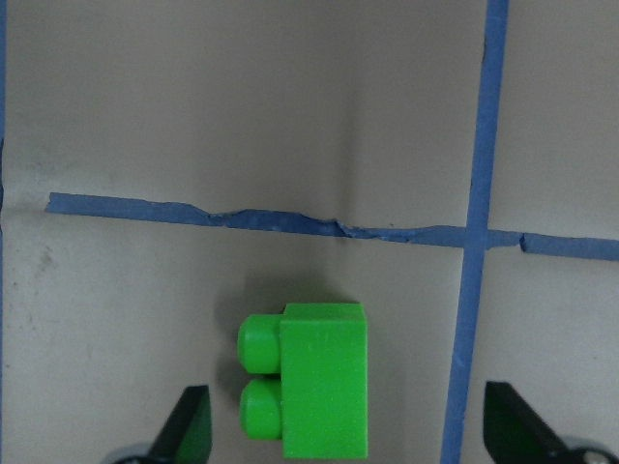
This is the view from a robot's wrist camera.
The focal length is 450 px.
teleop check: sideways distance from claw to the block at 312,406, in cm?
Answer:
left by 1.1
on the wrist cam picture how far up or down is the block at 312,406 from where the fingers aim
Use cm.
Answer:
down by 2.1
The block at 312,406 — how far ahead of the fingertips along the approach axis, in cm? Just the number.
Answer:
3.1
